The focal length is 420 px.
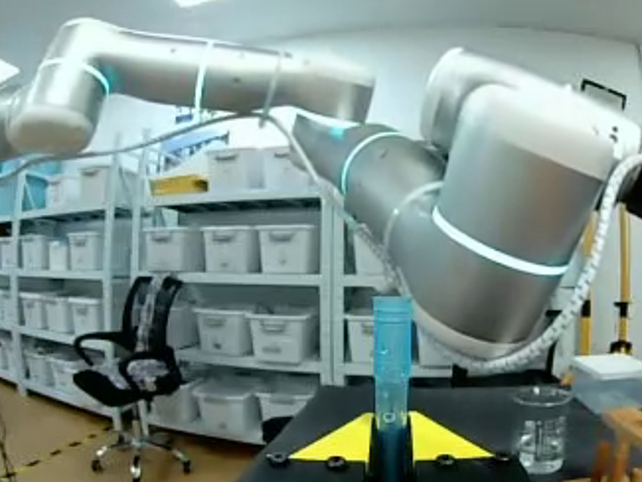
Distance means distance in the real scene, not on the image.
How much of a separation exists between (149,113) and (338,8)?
1.617m

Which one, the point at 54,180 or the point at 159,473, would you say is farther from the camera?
the point at 54,180

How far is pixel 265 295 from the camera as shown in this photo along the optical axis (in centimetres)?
241.3

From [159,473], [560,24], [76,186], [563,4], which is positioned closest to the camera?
[159,473]

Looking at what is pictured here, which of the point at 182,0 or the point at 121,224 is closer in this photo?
the point at 182,0

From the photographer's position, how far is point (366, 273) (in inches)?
75.41

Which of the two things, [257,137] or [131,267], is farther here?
[257,137]

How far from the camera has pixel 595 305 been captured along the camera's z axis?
1991mm

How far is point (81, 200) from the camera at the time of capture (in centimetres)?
241.6

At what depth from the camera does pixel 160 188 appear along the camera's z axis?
91.52 inches

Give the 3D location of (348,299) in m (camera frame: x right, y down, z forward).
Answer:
(0.141, 0.300, 2.144)

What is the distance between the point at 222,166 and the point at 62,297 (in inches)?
59.18

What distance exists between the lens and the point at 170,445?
2039mm

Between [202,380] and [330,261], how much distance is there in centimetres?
107.1

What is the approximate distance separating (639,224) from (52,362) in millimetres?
4005

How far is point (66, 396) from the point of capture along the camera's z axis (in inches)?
94.32

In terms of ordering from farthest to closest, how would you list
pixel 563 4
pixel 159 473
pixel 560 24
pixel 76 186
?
1. pixel 76 186
2. pixel 560 24
3. pixel 563 4
4. pixel 159 473

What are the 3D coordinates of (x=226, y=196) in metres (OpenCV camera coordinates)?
(-0.499, -0.233, 2.139)

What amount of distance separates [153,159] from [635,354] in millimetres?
3422

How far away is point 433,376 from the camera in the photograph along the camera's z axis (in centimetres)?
177.3

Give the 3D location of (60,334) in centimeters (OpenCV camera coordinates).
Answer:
(-182.0, 59.0, 240.6)

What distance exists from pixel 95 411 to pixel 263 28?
9.391 ft

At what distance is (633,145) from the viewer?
10.19 inches
